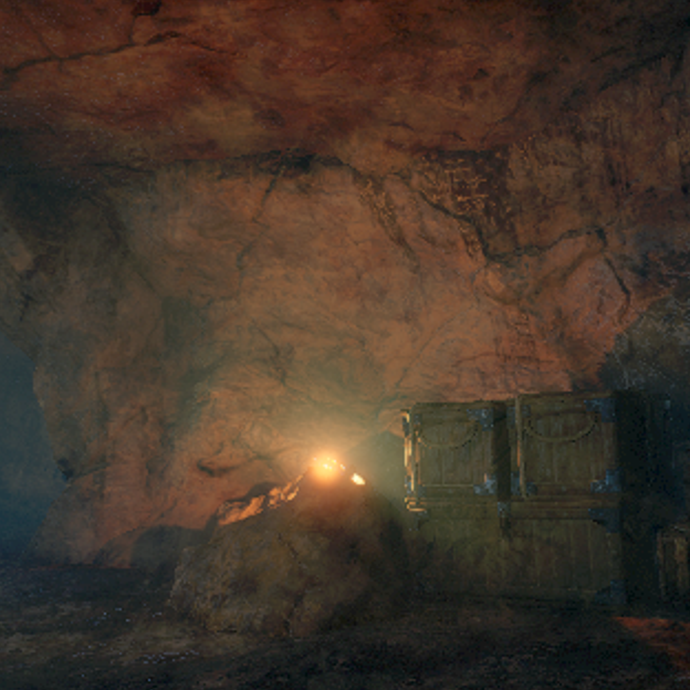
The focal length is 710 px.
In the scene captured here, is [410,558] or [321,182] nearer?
[410,558]

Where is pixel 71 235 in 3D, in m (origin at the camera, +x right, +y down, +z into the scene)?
(-3.63, -1.42, 10.28)

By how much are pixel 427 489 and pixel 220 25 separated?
4.33 m

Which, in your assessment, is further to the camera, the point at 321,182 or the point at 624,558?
the point at 321,182

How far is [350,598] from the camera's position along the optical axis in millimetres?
5699

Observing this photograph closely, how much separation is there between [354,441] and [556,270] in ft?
12.2

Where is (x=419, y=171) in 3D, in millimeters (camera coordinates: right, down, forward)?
(953, -2098, 8879)

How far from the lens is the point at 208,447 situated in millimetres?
10120

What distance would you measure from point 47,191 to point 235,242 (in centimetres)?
246

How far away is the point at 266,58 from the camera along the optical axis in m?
6.79

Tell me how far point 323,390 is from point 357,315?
1286 mm

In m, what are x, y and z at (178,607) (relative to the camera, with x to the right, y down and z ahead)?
(-1.62, 2.60, 7.00)

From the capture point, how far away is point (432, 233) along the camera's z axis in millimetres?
9350

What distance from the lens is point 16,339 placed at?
36.8 ft

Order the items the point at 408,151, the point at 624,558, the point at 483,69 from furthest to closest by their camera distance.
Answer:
the point at 408,151 > the point at 483,69 > the point at 624,558

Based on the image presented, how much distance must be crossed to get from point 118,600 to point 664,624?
534cm

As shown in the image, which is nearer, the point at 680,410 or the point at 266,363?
the point at 680,410

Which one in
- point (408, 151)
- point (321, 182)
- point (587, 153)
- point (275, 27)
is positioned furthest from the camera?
point (321, 182)

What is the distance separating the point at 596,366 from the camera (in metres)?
9.26

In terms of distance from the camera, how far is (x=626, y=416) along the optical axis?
593cm

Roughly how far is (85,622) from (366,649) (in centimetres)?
330

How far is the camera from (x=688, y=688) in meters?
3.47

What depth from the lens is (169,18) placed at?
605 cm
